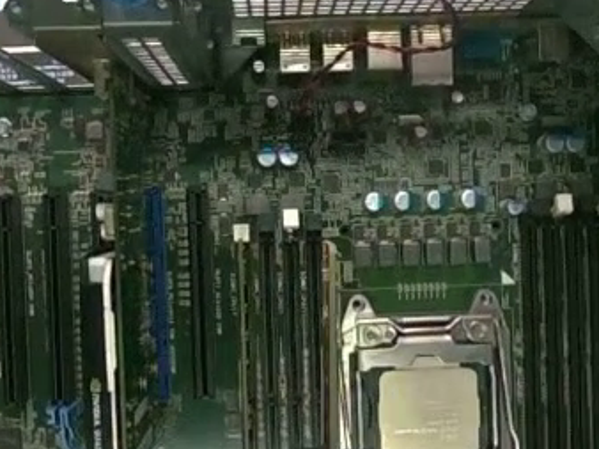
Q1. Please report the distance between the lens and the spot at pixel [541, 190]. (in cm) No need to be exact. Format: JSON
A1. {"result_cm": 31}

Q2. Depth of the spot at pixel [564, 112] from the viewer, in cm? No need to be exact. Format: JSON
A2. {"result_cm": 31}

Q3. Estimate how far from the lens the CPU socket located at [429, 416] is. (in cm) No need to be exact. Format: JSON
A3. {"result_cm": 30}

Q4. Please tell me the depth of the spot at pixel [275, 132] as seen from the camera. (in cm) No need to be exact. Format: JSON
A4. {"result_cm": 30}

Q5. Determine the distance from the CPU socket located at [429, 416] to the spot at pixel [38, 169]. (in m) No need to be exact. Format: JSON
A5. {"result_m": 0.20}

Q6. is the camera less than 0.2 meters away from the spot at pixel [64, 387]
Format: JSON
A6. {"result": false}

